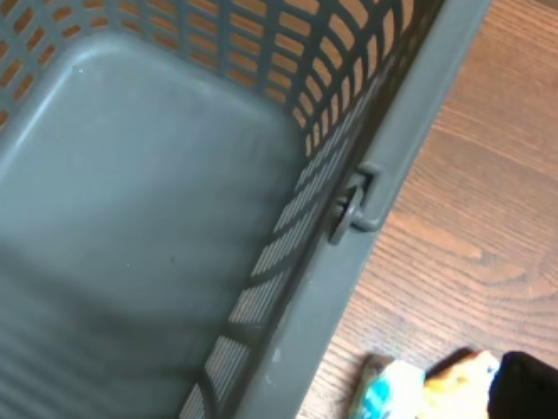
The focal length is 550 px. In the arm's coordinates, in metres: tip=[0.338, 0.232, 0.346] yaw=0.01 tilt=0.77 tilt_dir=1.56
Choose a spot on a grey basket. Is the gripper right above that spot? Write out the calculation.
Grey basket: pixel (69, 90)
Going straight down, the gripper lands at: (220, 363)
Offset right in the image ≈ -0.130 m
Offset up in the image ≈ 0.218 m
Image right, in the arm's axes = (cos(yaw), sin(yaw)) = (cos(0.01), sin(0.01)) = (1.000, 0.010)
Image up, in the arm's axes = (-sin(yaw), cos(yaw)) = (-0.010, 1.000)
Move = offset right × image right + offset up × image up = -0.130 × (1.000, 0.010) + 0.218 × (-0.010, 1.000) = (-0.132, 0.217) m
Target = tip + move = (0.338, 0.232) + (-0.132, 0.217) = (0.206, 0.449) m
Distance to move = √((-0.132)² + 0.217²) = 0.254 m
Lined up (within 0.02 m)? 0.254 ≥ 0.02, so no
